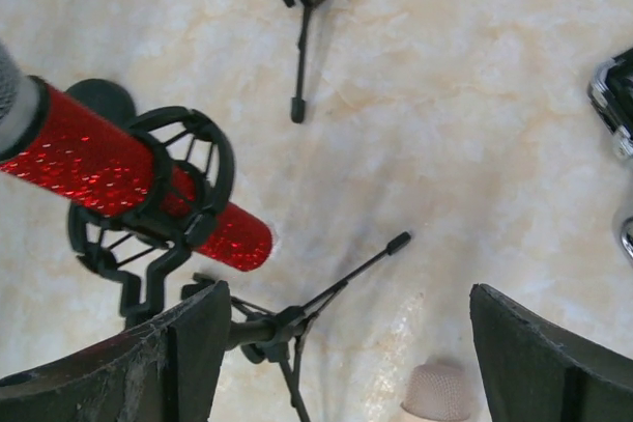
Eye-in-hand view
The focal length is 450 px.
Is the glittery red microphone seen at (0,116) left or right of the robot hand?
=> Left.
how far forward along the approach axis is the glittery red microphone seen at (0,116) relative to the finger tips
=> 45 millimeters.
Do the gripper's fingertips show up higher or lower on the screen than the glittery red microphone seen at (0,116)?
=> Lower.
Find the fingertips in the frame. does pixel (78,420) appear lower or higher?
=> Lower.
